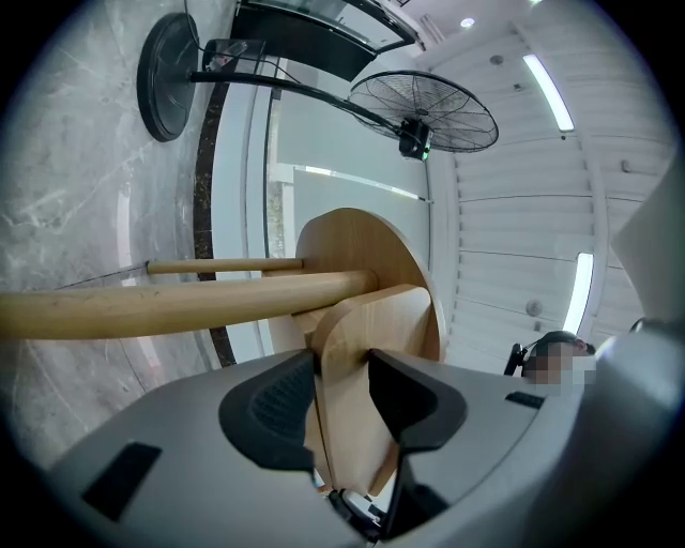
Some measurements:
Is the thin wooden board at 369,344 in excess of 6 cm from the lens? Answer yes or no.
yes
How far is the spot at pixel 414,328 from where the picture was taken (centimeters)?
Depth: 12.8 cm.
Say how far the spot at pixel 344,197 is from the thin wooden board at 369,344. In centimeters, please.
Approximately 147.5 cm.
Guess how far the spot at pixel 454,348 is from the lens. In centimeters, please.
243.7 cm.
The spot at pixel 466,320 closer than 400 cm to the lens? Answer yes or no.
yes
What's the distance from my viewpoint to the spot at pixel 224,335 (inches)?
Somewhere near 31.5 in.
